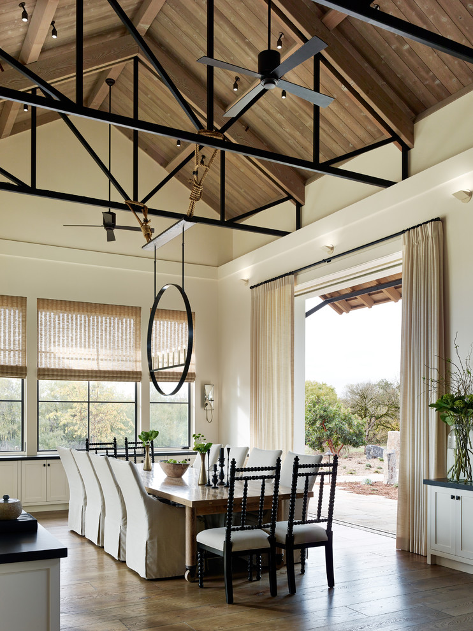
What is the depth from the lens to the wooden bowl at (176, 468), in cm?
612.5
